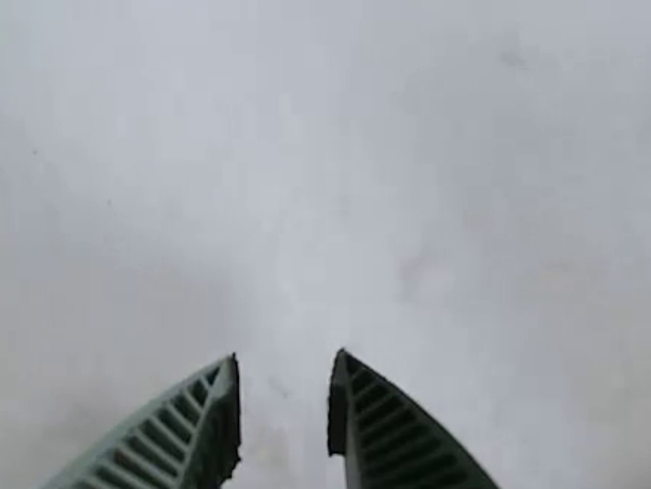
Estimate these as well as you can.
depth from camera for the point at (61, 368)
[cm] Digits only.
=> 16
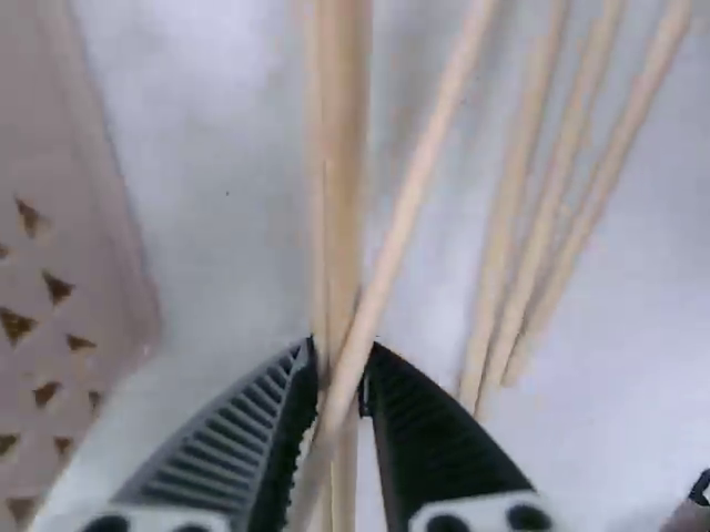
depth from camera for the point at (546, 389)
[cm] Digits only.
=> 18
